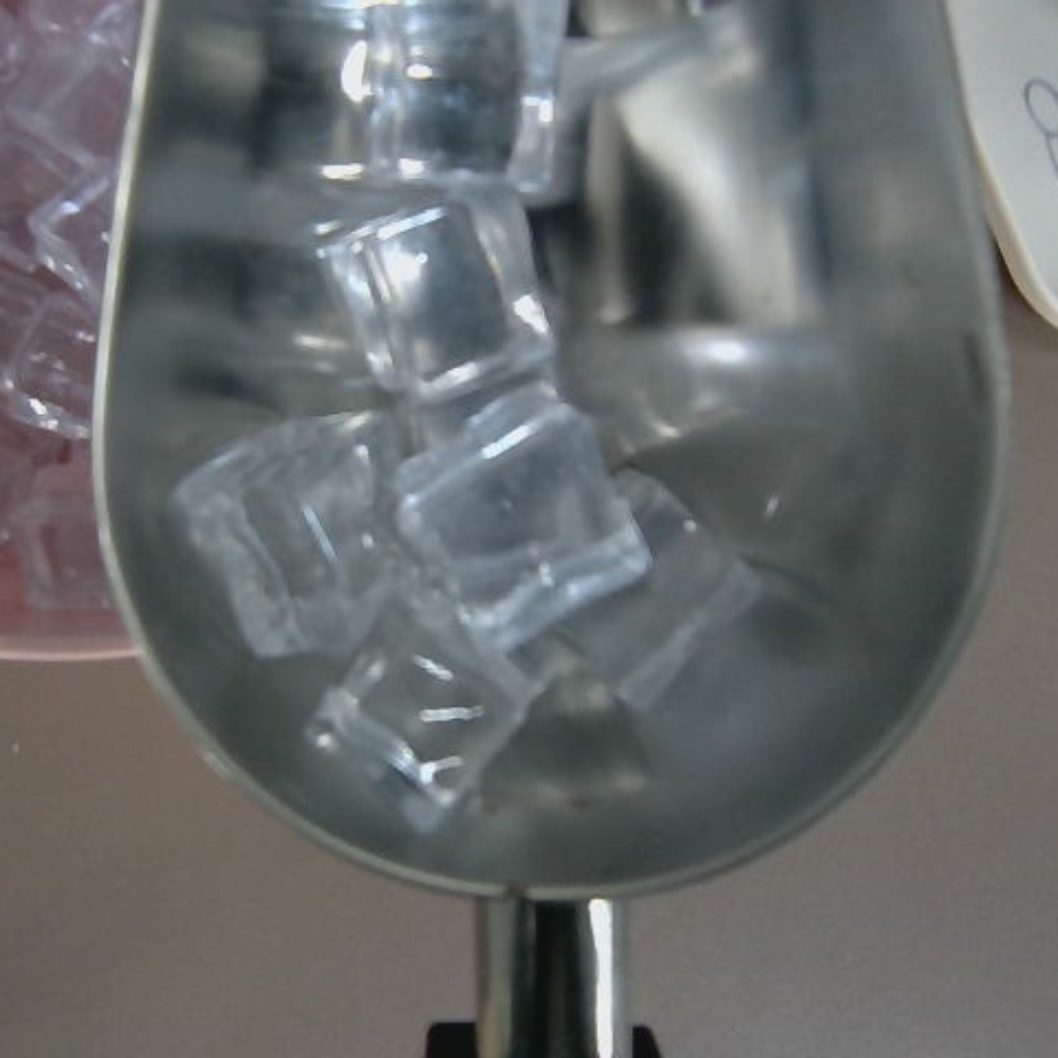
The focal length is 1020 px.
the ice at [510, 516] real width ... 2.5 centimeters
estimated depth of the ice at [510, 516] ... 12.4 centimeters
